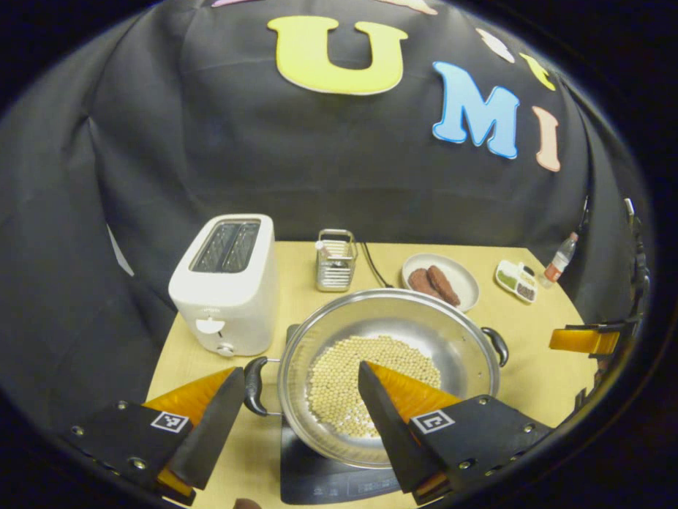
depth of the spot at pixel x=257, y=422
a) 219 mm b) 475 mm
a

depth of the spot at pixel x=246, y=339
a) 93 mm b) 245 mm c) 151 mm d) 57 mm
b

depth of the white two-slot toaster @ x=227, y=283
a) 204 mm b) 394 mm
a

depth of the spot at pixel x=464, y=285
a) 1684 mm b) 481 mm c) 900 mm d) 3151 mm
b

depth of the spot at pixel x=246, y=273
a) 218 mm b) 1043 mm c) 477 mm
a

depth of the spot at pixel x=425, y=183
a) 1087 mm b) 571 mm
b

